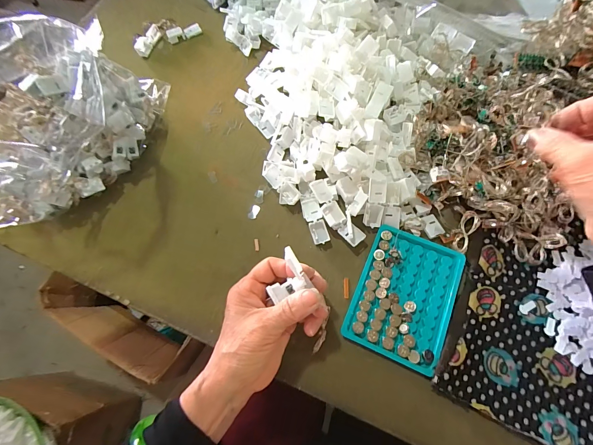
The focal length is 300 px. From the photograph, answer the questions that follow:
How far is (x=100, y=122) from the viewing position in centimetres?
29.5

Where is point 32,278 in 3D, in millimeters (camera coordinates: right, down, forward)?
(-1046, 222, 1180)

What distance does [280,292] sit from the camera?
0.275 m

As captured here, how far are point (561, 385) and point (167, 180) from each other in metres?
0.473

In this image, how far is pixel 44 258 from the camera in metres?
0.355

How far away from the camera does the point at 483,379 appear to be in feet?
0.917

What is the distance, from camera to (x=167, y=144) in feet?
1.352

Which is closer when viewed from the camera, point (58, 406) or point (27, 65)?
point (27, 65)

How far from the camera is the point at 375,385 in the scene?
0.287m

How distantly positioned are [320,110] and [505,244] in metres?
0.258

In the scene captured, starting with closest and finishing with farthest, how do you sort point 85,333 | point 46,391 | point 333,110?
1. point 333,110
2. point 85,333
3. point 46,391

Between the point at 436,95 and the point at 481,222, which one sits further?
the point at 436,95

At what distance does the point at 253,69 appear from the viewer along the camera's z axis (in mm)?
446

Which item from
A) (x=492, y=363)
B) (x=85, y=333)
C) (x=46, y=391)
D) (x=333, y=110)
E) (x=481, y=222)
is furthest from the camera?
(x=46, y=391)

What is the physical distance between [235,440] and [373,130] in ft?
1.193

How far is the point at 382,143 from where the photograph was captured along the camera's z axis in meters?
0.355

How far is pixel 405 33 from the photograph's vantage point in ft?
1.428

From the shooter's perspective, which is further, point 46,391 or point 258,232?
point 46,391

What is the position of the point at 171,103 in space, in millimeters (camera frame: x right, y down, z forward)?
(-186, -176, 441)

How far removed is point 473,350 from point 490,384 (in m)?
0.031

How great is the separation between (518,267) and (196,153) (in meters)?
0.406

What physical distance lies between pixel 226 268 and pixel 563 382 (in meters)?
0.347

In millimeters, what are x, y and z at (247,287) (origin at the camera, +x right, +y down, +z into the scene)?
(-45, 59, 271)
